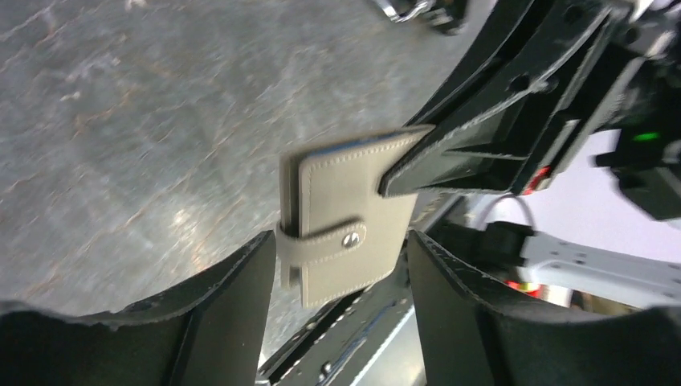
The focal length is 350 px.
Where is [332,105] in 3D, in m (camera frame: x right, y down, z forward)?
(-0.015, -0.093, 0.363)

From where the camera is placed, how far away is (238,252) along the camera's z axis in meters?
0.116

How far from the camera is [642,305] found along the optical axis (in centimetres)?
39.8

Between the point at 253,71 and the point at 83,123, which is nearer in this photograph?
the point at 83,123

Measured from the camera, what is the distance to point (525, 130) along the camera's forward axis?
7.19 inches

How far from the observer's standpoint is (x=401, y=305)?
0.538 metres

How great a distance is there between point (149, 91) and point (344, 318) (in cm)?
33.6

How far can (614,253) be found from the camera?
0.432 meters

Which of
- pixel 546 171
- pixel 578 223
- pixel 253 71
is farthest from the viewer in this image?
pixel 578 223

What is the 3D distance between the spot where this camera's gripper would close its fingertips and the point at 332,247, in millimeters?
34

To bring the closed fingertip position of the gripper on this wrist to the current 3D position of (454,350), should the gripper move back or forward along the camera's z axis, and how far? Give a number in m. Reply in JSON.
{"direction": "back", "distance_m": 0.061}

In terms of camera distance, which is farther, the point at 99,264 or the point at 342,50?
the point at 342,50

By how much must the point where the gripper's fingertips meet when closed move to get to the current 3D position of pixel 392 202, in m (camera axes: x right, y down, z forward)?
(0.027, -0.014, 0.040)

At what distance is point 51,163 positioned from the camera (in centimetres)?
20.3

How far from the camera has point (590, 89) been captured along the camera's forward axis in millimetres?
168

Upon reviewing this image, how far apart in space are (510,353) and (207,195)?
0.860ft

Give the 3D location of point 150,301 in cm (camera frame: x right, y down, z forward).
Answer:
(-4.4, 2.4, 7.7)

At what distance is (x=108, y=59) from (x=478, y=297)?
0.248 meters

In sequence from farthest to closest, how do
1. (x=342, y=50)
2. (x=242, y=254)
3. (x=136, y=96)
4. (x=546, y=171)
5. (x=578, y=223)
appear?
(x=578, y=223)
(x=342, y=50)
(x=136, y=96)
(x=546, y=171)
(x=242, y=254)

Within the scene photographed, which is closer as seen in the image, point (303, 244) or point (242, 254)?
point (242, 254)

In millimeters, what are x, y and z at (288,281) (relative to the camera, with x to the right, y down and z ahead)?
(-31, 47, 188)

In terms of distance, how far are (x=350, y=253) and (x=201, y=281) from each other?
11.1 centimetres

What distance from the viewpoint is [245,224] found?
31.0 centimetres

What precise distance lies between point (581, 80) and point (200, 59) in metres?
0.243

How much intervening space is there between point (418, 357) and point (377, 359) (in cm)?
14.7

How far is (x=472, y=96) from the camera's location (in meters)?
0.171

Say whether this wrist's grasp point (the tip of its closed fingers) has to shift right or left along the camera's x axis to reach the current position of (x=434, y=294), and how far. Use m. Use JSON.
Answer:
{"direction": "right", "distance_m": 0.029}
